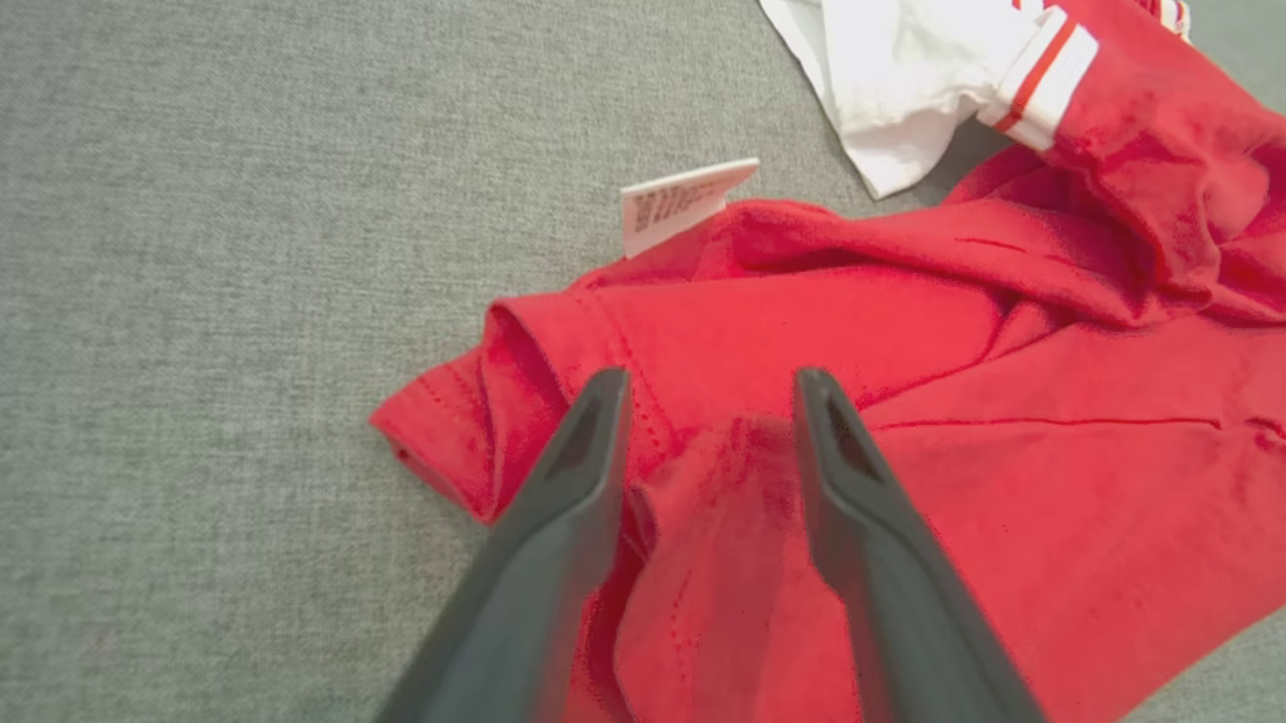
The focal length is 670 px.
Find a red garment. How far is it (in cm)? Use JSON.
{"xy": [1150, 345], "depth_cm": 17.7}
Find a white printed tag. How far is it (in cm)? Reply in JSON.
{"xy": [664, 205], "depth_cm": 12.7}
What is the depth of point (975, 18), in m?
0.185
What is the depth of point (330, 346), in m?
0.131
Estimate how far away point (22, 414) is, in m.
0.111
